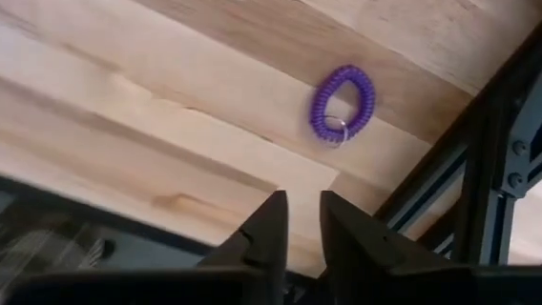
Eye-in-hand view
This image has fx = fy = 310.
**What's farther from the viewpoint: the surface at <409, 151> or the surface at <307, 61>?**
surface at <409, 151>

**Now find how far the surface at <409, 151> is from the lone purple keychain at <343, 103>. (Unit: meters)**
0.070

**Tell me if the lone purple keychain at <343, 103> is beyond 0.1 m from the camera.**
yes

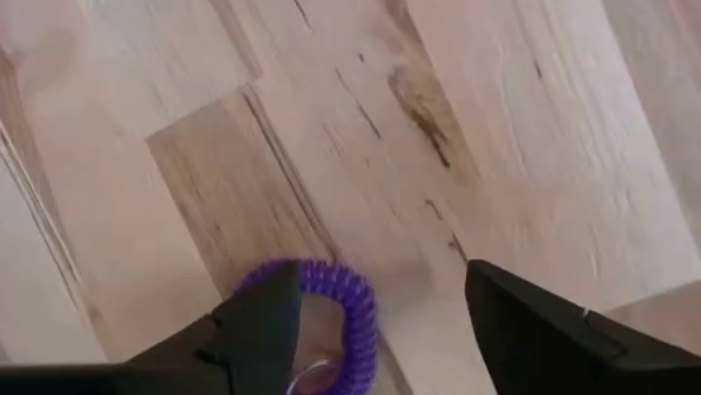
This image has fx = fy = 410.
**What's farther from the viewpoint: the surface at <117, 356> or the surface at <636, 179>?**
surface at <117, 356>

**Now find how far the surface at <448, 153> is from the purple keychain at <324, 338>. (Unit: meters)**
0.069

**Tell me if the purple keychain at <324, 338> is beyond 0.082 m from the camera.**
yes

